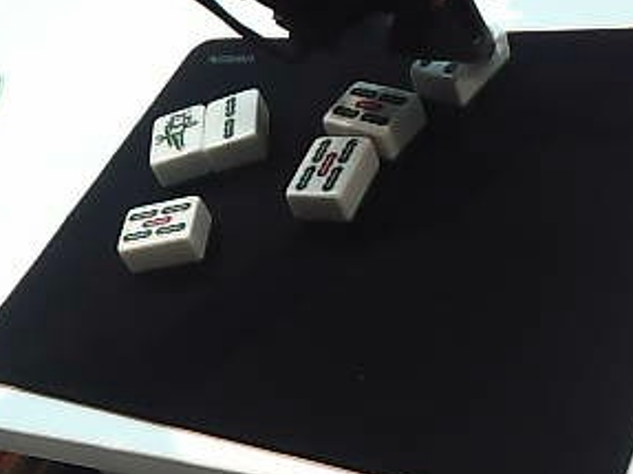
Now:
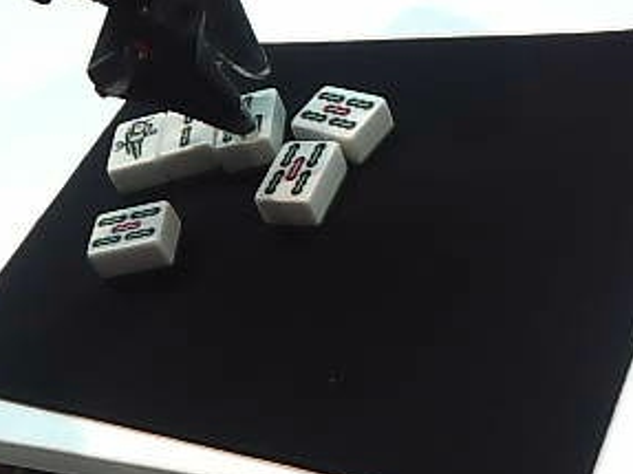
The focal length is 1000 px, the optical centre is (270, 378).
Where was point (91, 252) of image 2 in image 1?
[122, 247]
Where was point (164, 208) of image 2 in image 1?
[195, 203]
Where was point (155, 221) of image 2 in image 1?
[186, 216]
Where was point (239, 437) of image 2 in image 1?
[268, 433]
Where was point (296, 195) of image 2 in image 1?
[327, 191]
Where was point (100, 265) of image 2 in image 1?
[131, 260]
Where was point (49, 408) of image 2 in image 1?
[79, 402]
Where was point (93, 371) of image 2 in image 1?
[123, 365]
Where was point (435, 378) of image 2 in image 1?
[466, 376]
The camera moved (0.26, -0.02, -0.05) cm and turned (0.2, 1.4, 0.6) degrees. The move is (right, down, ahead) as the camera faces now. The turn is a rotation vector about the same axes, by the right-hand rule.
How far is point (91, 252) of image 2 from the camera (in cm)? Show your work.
Match in image 1: (122, 247)
Lens distortion: small
Corrected for the turn = (122, 247) rotated by (-0.2, -1.4, -0.6) degrees = (96, 252)
Disparity in x = 96 - 91 = 5 px, too small to triangulate
Depth by eye ~ 54.4 cm
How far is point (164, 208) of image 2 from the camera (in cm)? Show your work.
Match in image 1: (195, 203)
Lens distortion: small
Corrected for the turn = (195, 203) rotated by (-0.2, -1.4, -0.6) degrees = (169, 207)
Disparity in x = 169 - 164 = 5 px, too small to triangulate
Depth by eye ~ 54.4 cm
